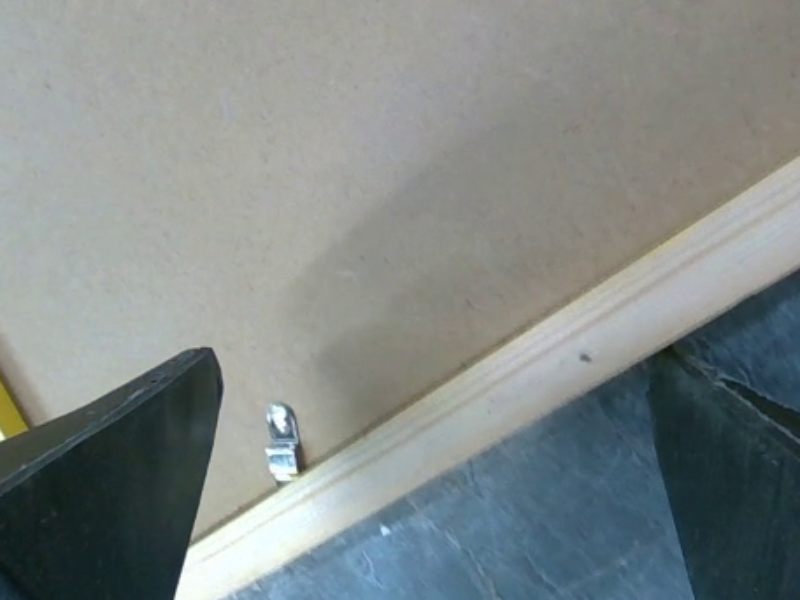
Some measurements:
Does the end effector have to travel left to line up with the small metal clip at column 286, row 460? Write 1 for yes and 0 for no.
1
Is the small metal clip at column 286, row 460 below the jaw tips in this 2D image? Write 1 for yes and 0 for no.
1
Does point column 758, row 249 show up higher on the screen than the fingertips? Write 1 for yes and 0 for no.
1
